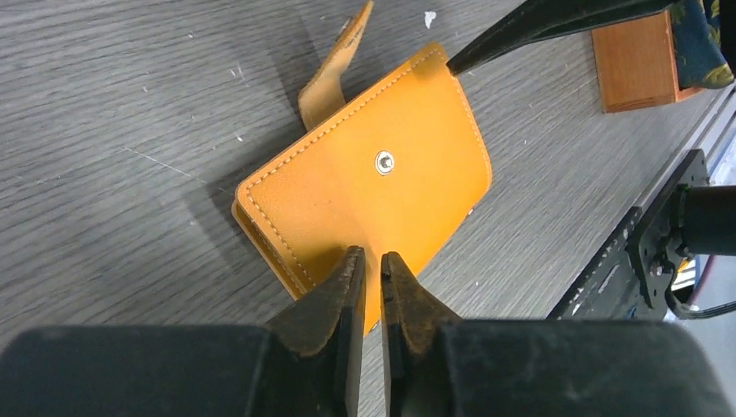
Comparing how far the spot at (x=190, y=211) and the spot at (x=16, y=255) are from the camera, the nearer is the spot at (x=16, y=255).
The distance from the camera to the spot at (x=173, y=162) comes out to 13.7 cm.
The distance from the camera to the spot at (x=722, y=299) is 49.6 cm.
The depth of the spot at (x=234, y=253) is 14.8 cm.
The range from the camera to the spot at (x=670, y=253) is 36.5 cm.
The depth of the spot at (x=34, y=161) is 11.6 cm.
